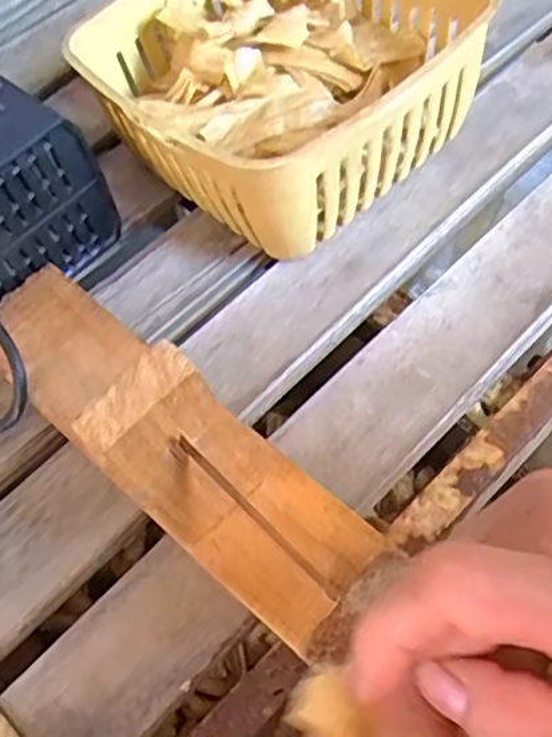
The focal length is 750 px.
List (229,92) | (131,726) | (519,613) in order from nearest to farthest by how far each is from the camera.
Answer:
(519,613)
(131,726)
(229,92)

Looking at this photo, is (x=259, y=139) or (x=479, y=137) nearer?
(x=259, y=139)

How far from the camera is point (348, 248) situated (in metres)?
0.42

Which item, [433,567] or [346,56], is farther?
[346,56]

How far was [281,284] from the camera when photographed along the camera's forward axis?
1.355ft

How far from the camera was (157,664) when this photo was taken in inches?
12.56

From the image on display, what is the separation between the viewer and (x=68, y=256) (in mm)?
429

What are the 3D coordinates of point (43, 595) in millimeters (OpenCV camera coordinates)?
(-105, 103, 342)

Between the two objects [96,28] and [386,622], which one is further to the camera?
[96,28]

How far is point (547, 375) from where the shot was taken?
368 mm

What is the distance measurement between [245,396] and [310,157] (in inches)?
4.62

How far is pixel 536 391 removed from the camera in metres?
0.36

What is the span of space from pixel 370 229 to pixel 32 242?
0.18 metres

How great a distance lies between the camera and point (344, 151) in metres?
0.37

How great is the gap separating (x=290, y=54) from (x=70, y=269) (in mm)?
173

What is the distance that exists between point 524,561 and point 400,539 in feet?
0.52

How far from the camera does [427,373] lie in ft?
1.22

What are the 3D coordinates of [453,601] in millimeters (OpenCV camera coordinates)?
(42, 54, 171)

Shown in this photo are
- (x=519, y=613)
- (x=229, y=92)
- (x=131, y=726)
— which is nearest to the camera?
(x=519, y=613)

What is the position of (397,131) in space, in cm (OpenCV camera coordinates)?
(6.2, -12.0, 38.9)

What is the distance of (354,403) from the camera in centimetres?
37.2

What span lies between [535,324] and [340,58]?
187mm

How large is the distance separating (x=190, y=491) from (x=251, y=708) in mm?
96
